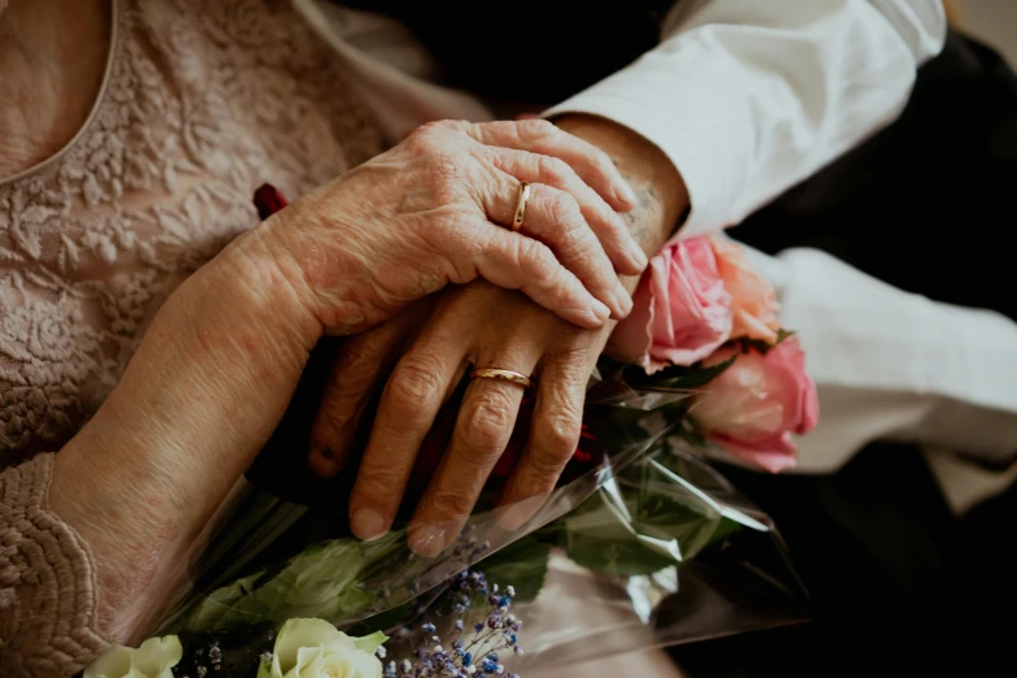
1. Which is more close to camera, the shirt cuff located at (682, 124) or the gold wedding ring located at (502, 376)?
Should be the gold wedding ring.
